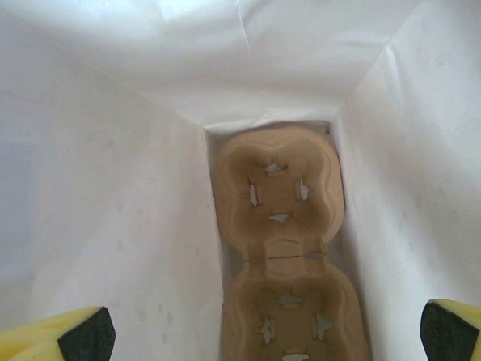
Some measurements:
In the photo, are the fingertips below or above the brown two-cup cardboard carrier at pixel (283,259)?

below

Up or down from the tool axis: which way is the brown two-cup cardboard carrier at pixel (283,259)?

down

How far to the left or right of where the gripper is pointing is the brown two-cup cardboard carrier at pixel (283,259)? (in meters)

right: 0.017

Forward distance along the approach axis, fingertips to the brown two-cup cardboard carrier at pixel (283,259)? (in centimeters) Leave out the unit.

14.6

